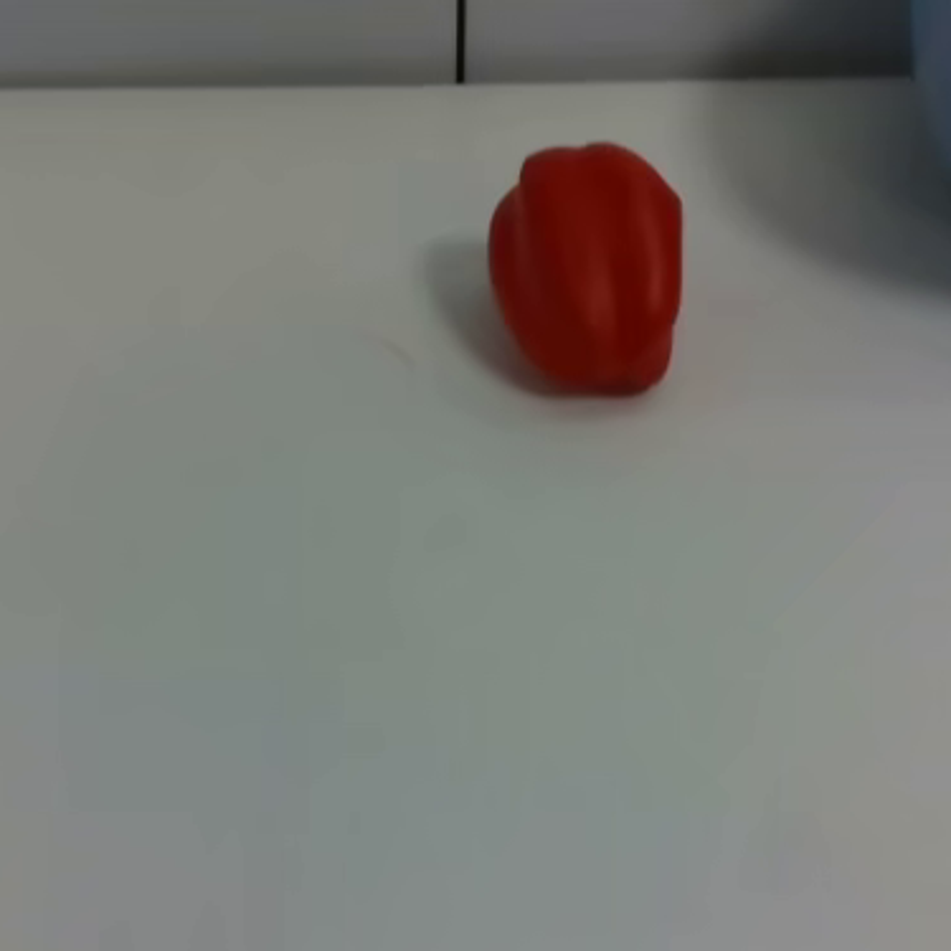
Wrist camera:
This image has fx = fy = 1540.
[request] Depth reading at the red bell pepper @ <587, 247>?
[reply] About 52.1cm
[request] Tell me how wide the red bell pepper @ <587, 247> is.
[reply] About 6.7cm
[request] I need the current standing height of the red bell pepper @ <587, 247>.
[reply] About 6.4cm
